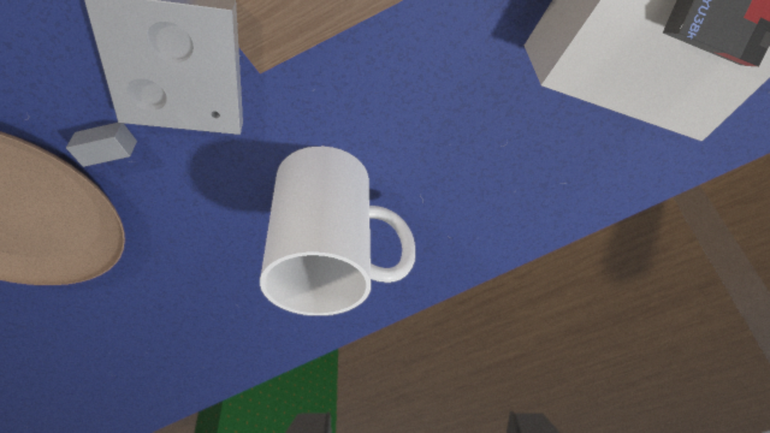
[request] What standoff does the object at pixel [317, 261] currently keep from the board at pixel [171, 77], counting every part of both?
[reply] approx. 1.7 inches
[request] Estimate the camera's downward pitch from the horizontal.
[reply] approx. 42 deg
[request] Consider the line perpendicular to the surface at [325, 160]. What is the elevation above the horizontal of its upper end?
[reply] approx. 0 deg
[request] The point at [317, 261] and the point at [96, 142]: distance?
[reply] approx. 6.9 inches
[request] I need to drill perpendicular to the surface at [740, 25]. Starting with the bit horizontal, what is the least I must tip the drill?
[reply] approx. 62 deg
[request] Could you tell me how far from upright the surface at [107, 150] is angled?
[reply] approx. 90 deg
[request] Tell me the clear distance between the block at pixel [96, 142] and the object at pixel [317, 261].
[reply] approx. 4.0 inches
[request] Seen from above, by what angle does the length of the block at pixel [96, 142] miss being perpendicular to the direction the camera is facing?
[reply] approx. 13 deg
